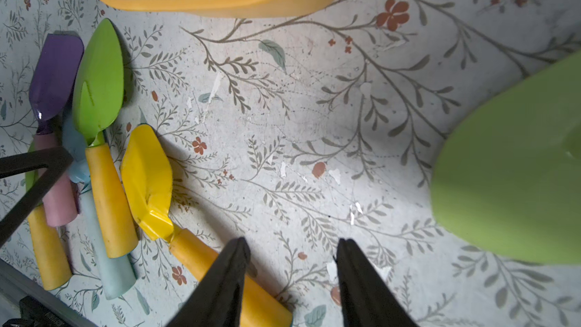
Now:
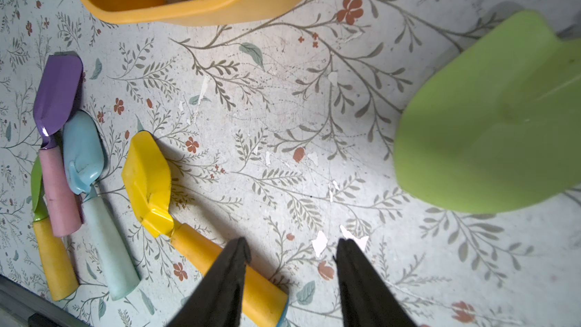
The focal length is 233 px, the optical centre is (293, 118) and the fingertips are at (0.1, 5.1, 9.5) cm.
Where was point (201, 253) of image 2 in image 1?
[202, 263]
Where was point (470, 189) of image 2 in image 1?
[520, 233]
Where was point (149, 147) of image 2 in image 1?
[150, 143]
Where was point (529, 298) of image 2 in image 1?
out of view
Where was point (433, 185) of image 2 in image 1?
[473, 222]
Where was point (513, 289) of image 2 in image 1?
out of view
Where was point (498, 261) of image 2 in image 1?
[542, 313]
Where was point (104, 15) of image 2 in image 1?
[111, 0]
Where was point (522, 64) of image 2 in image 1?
out of view
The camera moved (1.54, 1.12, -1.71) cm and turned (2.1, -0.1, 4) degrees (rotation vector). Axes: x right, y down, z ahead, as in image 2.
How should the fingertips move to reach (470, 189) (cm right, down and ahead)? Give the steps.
In image 1: (520, 233)
Lens distortion: small
Without the rotation = (520, 233) rotated by (-2.1, 0.1, -4) degrees = (533, 227)
Disparity in x = 533 - 470 = 63 px
Pixels from centre = 533 - 293 = 240 px
Depth = (focal length · move right - pixels from centre · move ahead) / disparity = (233 · 1.54 - 240 · (-1.71)) / 63 = (358.82 - (-410.4)) / 63 = 769.22 / 63 = 12.2 cm
Right of the camera ≈ 9.3 cm
Down from the camera ≈ 3.5 cm
From the fingertips = (right, down, depth) - fingertips = (9.3, 3.5, 12.2) - (0.1, 5.1, 9.5) = (9.2, -1.6, 2.7) cm
Between the fingers? no
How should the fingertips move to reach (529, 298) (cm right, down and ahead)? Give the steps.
In image 1: out of view, so can't triangulate
Estimated depth ≈ 12.4 cm
Right of the camera ≈ 12.6 cm
Down from the camera ≈ 8.9 cm
From the fingertips = (right, down, depth) - fingertips = (12.6, 8.9, 12.4) - (0.1, 5.1, 9.5) = (12.5, 3.8, 2.9) cm
Between the fingers? no
